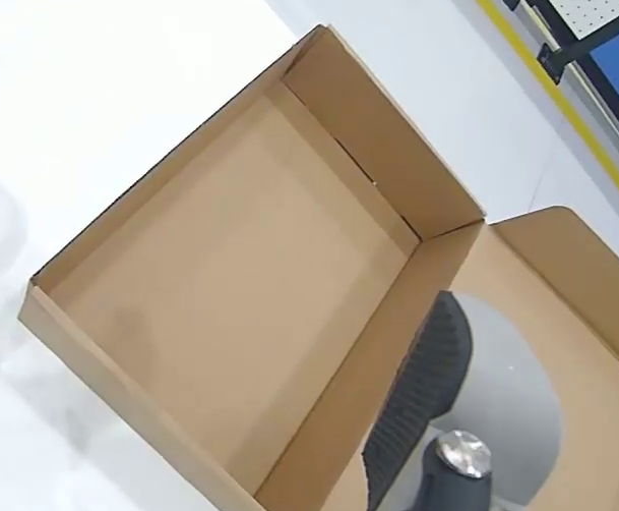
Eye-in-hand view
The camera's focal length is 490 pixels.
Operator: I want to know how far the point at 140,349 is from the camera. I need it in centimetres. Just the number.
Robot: 30
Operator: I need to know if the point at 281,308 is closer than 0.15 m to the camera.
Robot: No.
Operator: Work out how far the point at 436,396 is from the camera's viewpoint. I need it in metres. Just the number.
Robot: 0.09
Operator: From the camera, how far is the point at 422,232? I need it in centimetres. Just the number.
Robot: 45
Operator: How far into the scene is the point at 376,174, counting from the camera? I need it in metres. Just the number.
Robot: 0.44
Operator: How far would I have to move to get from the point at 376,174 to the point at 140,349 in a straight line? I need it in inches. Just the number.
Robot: 10
